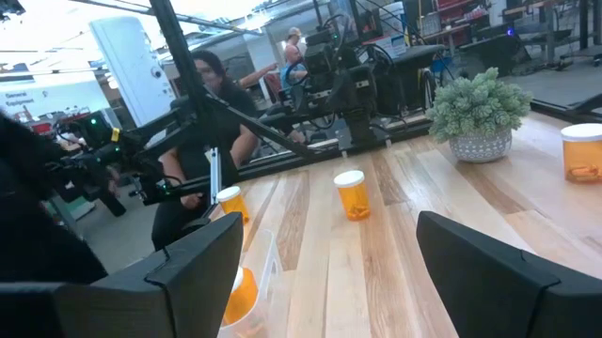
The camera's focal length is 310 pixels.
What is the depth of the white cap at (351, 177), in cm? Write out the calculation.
Actual span ≈ 4.5 cm
Opposite edges: (334, 181), (363, 176)
Span in the image = √((363 − 334)² + (181 − 176)²) = 29 px
Depth = focal length × actual span ÷ span in the image = 310 × 4.5 ÷ 29 = 48.1 cm
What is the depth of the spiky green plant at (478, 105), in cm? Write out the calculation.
Actual span ≈ 8.9 cm
Opposite edges: (472, 79), (485, 134)
Span in the image = √((485 − 472)² + (134 − 79)²) = 57 px
Depth = focal length × actual span ÷ span in the image = 310 × 8.9 ÷ 57 = 48.4 cm
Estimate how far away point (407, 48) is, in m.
1.325
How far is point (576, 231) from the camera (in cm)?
31.5
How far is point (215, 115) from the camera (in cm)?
75.7
